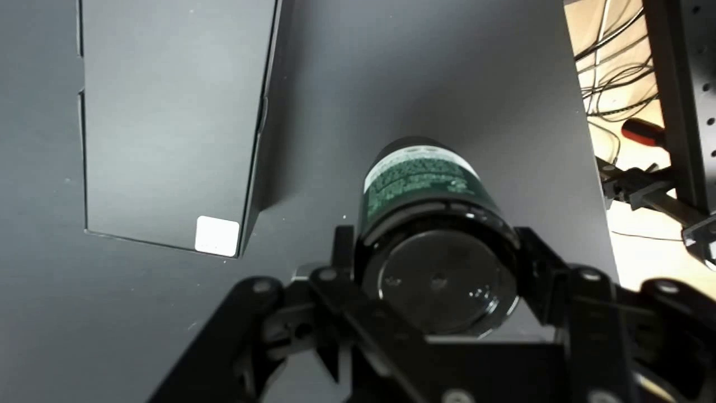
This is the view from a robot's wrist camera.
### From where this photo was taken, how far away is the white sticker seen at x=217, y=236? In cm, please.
~27.2 cm

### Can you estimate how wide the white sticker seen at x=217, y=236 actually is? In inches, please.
~1.1 in

